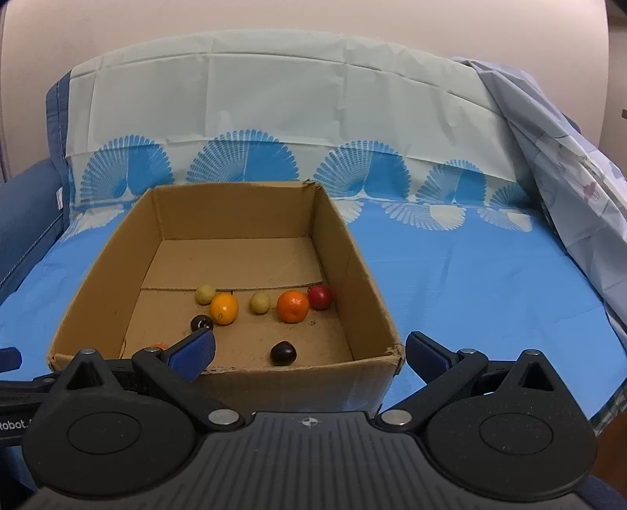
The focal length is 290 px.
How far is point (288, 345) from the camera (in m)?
0.289
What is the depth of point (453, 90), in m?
0.651
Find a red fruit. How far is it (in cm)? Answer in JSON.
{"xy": [321, 296], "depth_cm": 35.8}
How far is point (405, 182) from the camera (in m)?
0.727
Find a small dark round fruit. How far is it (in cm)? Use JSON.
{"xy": [284, 353], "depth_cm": 28.4}
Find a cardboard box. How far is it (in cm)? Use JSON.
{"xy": [242, 238], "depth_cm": 49.4}
